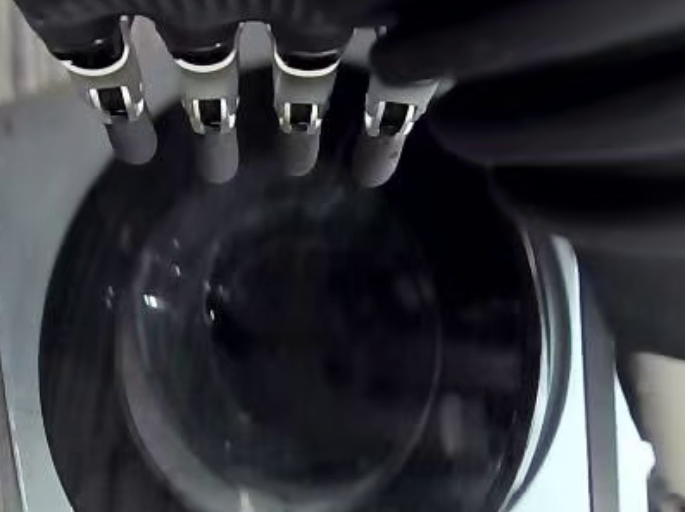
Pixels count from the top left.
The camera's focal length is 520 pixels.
Pixel (497, 352) appears at a camera distance of 0.34 m.
The camera depth at pixel (111, 414) is 0.46 m.
By my estimate, pixel (611, 150) is 0.06 m from the camera.
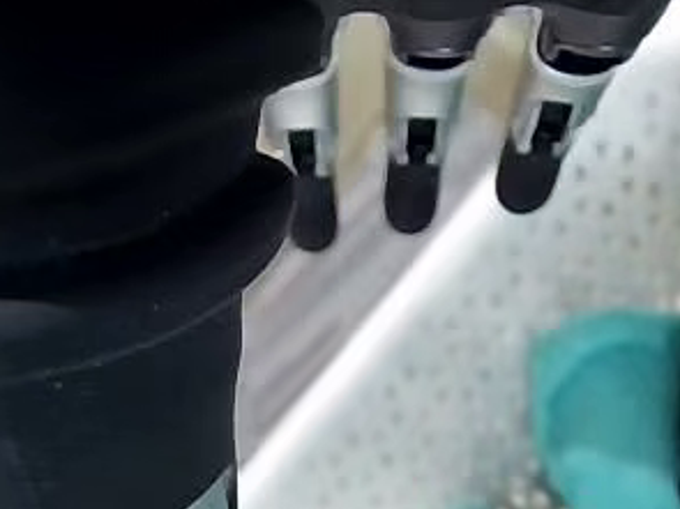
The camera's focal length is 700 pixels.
Pixel (455, 236) appears at a camera distance of 0.19 m.
The camera depth at pixel (503, 289) is 0.20 m.
By my estimate, pixel (208, 332) is 0.07 m from the camera.
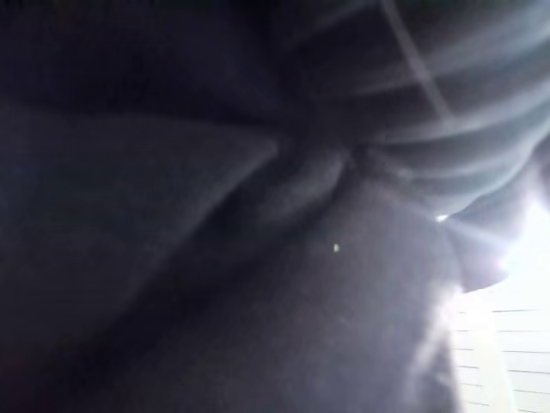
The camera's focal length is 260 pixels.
Pixel (483, 83) appears at a camera distance of 0.07 m.
The camera depth at pixel (429, 144) is 0.08 m.
By my estimate, pixel (55, 77) is 0.05 m from the camera.
